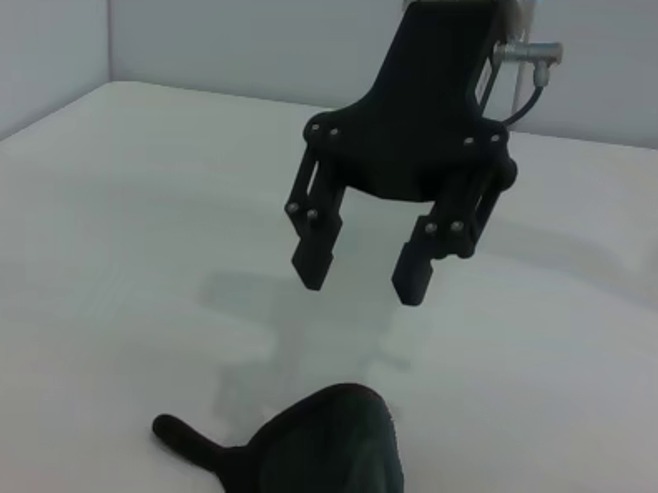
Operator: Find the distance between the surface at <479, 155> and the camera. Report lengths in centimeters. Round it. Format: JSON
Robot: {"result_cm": 43}
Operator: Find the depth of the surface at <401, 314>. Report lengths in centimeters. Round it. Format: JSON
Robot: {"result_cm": 60}
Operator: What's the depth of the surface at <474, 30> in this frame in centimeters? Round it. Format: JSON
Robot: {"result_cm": 46}
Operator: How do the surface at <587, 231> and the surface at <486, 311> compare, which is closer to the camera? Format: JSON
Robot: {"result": "surface at <486, 311>"}
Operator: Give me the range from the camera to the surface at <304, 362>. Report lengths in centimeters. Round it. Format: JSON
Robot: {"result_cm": 54}
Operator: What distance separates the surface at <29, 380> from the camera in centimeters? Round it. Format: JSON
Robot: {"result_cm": 50}
